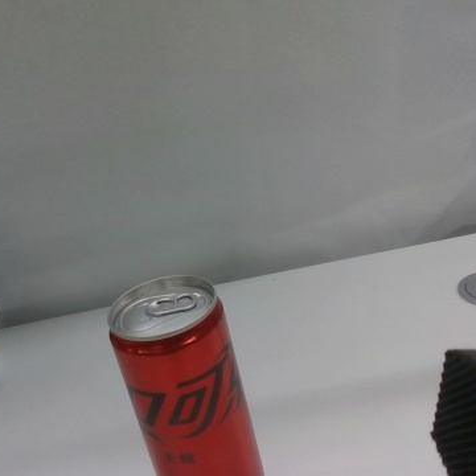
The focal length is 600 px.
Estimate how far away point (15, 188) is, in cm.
59.2
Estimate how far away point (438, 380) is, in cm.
40.6
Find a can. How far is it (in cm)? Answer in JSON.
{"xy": [187, 377], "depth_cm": 26.0}
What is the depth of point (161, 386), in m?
0.261
